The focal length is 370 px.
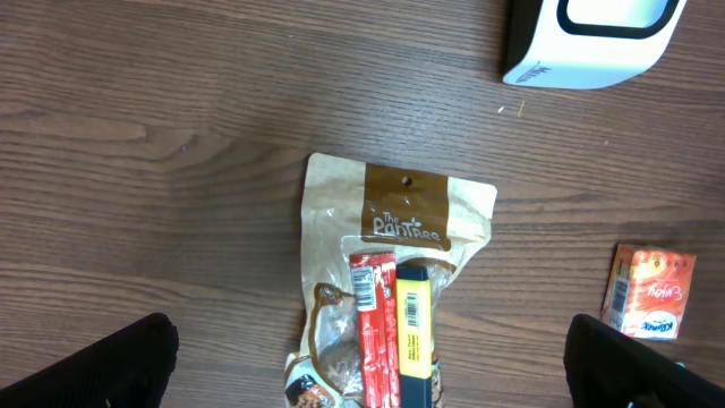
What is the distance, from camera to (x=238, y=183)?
0.292 metres

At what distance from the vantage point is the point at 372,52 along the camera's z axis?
0.919 ft

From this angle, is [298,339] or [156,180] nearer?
[156,180]

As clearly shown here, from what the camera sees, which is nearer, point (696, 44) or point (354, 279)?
point (354, 279)

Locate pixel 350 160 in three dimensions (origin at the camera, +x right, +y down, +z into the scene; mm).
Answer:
(-10, -34, 282)

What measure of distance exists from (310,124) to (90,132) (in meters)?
0.169

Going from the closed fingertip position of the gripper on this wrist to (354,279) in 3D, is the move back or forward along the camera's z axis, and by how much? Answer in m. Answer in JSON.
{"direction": "forward", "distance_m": 0.174}

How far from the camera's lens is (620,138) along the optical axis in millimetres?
303

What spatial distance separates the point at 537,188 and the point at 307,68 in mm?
210

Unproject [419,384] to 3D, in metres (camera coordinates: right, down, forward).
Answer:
(0.042, 0.134, 0.274)

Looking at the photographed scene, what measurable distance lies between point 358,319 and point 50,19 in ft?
1.027

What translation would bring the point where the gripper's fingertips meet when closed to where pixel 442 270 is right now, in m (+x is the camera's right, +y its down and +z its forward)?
(0.060, 0.016, 0.183)

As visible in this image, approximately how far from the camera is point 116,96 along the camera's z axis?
10.86 inches

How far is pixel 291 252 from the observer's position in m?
0.304

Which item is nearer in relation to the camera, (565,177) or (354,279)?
(354,279)

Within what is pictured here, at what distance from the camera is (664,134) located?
30.4 centimetres

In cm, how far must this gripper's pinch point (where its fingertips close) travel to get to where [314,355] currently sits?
22.0

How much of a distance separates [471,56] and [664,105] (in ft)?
0.551

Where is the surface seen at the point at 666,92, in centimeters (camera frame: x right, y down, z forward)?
(24.8, -9.2, 29.8)

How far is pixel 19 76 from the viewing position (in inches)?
10.62

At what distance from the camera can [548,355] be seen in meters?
0.334

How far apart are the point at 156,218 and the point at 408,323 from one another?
214 millimetres

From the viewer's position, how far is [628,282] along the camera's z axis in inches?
11.81

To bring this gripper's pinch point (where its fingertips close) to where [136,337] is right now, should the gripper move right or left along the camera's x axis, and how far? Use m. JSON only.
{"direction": "left", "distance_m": 0.049}

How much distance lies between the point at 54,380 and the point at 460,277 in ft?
0.948
